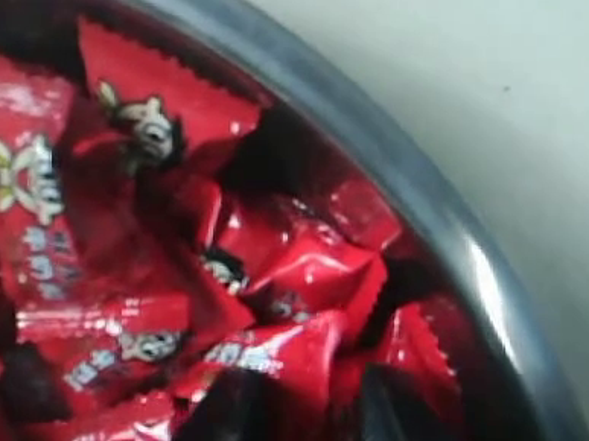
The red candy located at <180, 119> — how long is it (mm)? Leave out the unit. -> 26
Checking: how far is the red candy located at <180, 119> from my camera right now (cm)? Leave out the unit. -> 12
